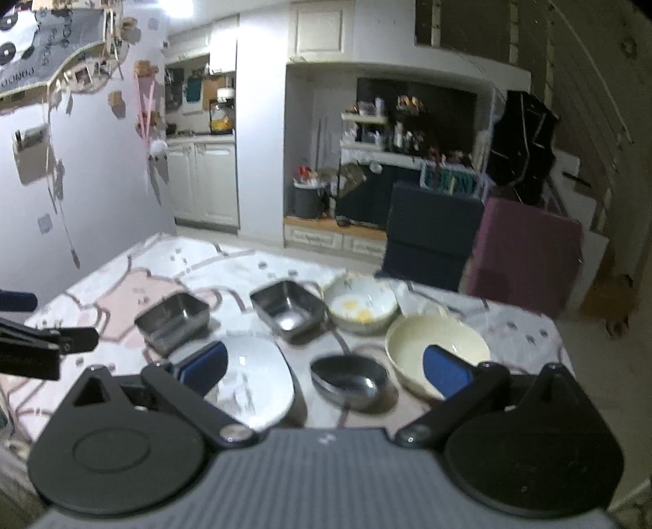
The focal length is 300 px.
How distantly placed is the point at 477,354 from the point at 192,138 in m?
2.708

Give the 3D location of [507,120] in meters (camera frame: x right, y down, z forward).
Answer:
(1.146, -0.982, 1.473)

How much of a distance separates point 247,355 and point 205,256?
41.7cm

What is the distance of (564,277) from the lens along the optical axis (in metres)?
1.689

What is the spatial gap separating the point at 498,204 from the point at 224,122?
2.162 metres

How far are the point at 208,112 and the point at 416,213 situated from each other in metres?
2.532

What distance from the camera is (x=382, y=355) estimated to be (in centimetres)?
49.3

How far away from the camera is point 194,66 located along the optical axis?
2.312m

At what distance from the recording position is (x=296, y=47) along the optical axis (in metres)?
1.670

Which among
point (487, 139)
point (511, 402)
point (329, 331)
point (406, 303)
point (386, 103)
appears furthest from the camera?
point (386, 103)

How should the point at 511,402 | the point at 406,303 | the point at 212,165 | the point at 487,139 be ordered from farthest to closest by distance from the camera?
the point at 212,165
the point at 487,139
the point at 406,303
the point at 511,402

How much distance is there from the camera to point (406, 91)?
199.0 centimetres

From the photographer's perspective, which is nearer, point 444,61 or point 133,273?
point 133,273

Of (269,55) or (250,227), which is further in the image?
(250,227)

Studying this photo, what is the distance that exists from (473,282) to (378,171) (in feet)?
3.343

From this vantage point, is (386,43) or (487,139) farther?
(487,139)

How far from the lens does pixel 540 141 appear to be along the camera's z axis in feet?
4.731

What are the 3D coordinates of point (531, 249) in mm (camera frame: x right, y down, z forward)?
(1359, -178, 1664)

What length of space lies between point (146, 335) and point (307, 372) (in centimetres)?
28.3

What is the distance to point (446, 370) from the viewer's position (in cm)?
10.1

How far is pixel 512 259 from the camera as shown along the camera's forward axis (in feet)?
5.650

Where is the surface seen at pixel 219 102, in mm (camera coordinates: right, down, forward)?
(-949, -1535, 2241)

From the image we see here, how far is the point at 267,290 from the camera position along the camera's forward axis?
0.573 metres
